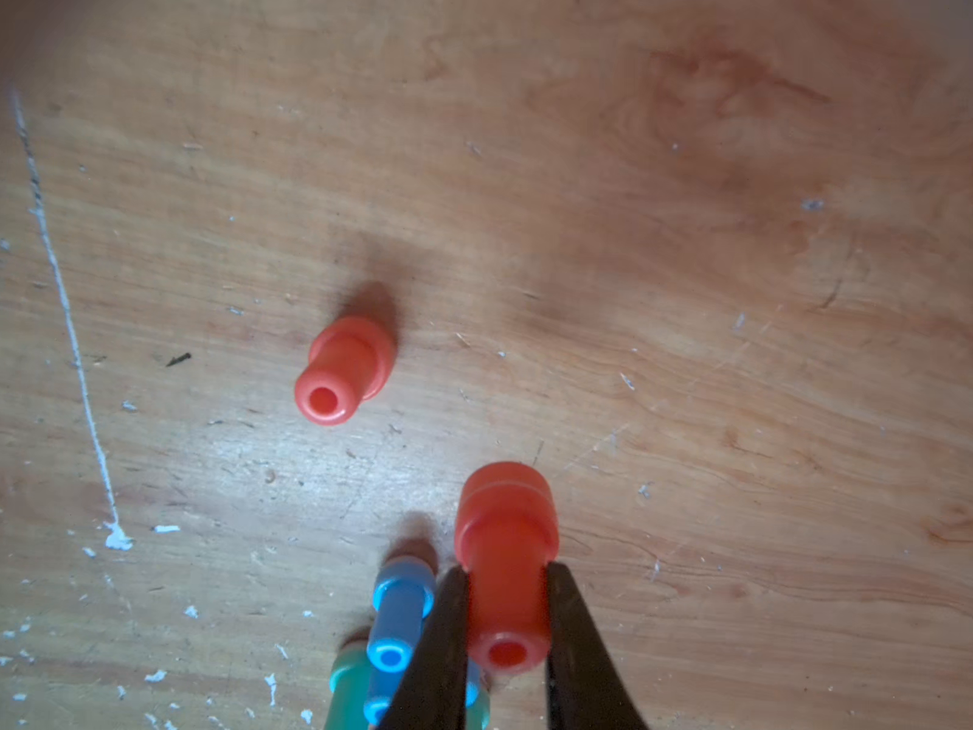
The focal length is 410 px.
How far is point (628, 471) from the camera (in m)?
0.17
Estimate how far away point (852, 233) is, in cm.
14.8
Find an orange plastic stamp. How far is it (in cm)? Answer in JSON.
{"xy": [353, 351], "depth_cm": 12.6}
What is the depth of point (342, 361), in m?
0.12
